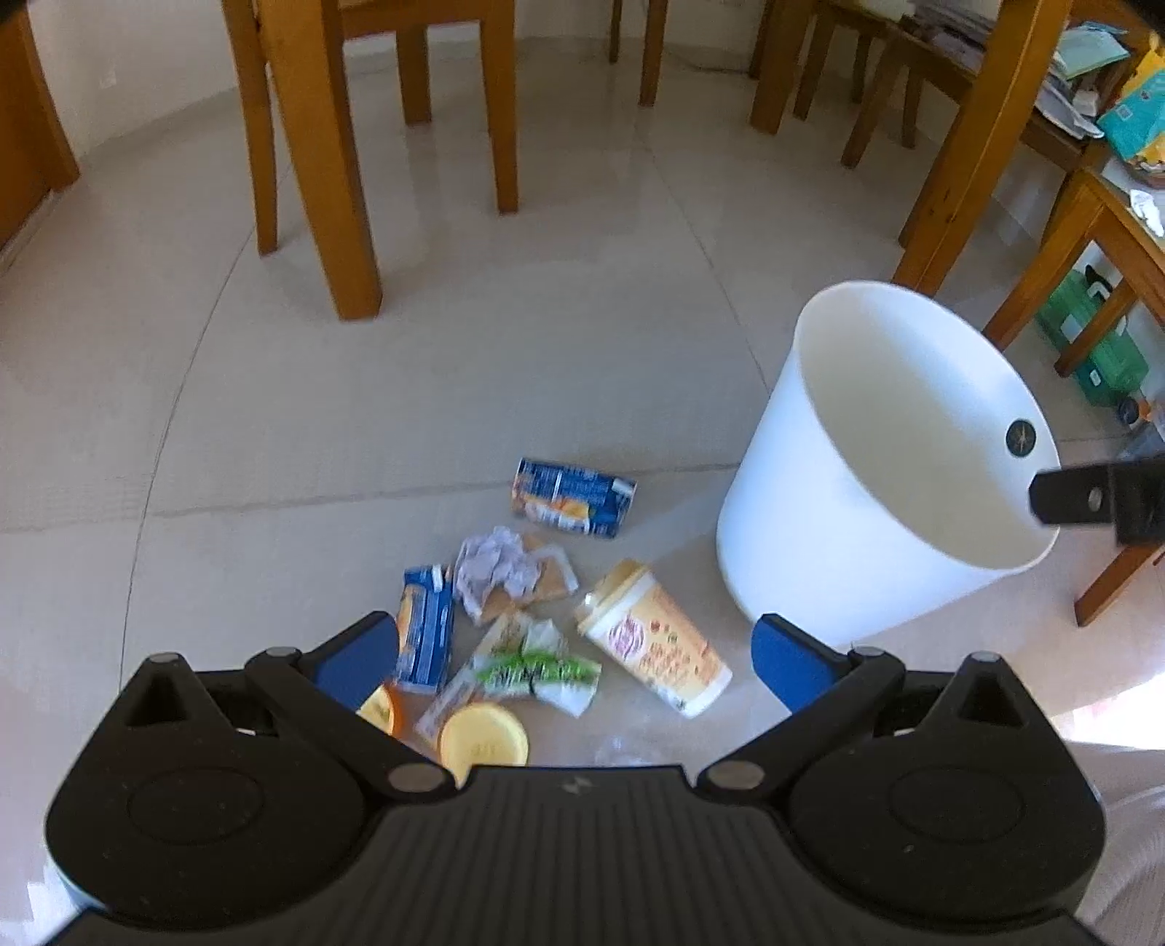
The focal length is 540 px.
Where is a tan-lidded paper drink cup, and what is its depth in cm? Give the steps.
Location: (628, 615)
Edges: (627, 670), (684, 613)
Apparent span = sqrt((684 - 627)**2 + (670 - 613)**2) = 81 px
Real span ~ 6.2 cm
Distance = focal length * real span / apparent span = 540 * 6.2 / 81 = 41.3 cm
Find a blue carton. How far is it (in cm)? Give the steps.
Location: (584, 501)
Edges: (562, 530), (579, 467)
Apparent span = sqrt((579 - 562)**2 + (530 - 467)**2) = 65 px
Real span ~ 6.0 cm
Distance = focal length * real span / apparent span = 540 * 6.0 / 65 = 49.8 cm
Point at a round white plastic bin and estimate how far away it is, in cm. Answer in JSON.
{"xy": [875, 501], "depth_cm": 24.5}
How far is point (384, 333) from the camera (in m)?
0.610
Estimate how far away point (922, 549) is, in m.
0.233
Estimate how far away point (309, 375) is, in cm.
57.4
